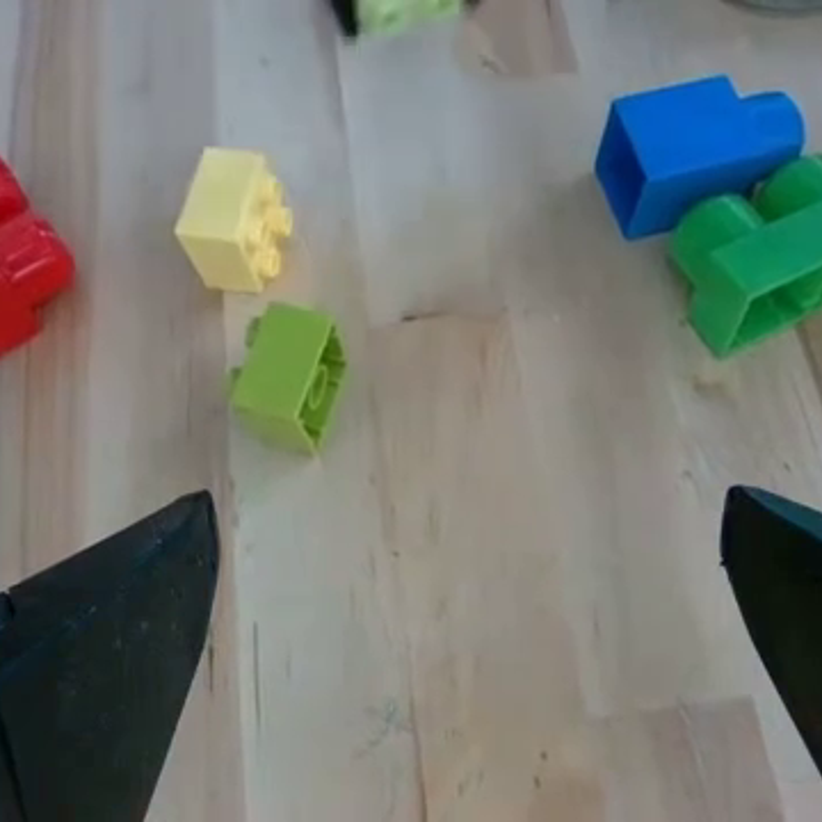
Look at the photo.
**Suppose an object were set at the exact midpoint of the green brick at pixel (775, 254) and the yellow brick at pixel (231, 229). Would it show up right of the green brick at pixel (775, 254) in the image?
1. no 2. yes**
1

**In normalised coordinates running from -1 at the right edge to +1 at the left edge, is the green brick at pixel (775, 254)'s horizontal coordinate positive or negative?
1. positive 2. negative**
2

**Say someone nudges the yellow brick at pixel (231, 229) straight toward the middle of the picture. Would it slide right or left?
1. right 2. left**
1

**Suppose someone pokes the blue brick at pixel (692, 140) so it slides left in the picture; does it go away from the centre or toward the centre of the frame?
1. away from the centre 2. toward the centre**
2

